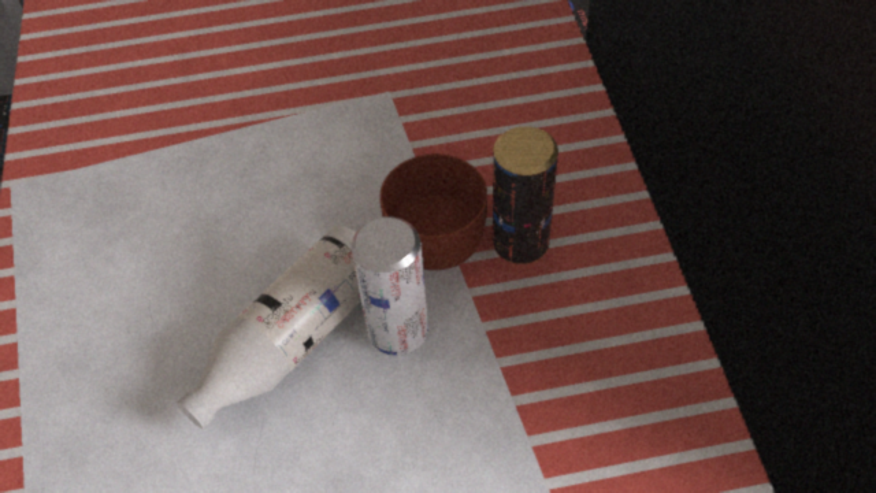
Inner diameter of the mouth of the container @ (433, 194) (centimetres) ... 9
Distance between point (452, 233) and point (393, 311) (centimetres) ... 10
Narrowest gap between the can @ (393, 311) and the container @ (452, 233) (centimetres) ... 4
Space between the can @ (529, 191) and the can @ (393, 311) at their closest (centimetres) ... 9
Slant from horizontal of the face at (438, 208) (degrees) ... 0
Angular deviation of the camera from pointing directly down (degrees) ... 36
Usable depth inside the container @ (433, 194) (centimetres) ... 5
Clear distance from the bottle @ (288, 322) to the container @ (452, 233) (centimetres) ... 3
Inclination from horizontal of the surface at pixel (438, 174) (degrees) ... 86
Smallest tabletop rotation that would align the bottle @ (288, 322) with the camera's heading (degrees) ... 42
